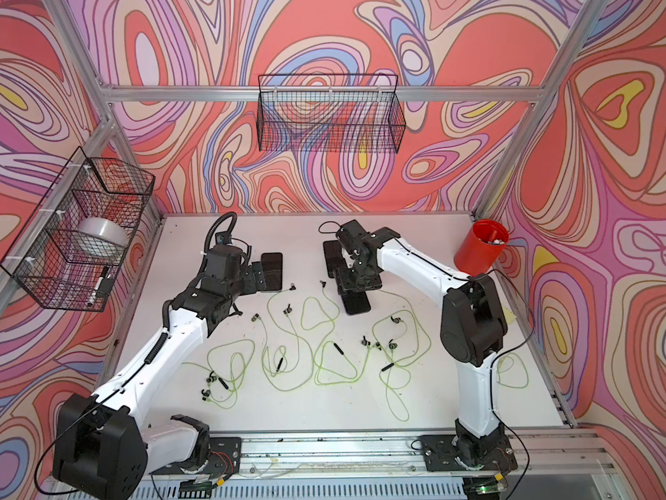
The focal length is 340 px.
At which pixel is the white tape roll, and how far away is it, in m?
(99, 234), 0.743 m
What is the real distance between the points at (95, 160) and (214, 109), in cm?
34.1
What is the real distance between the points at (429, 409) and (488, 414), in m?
0.22
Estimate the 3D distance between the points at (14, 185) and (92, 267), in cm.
21.9
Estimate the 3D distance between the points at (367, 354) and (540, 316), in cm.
51.7
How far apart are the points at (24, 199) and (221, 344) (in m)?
0.55
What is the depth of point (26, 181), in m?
0.68
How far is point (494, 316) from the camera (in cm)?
55.0
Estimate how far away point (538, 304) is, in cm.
96.0
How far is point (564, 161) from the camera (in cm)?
85.5
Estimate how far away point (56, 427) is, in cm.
41.0
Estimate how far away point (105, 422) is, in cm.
43.9
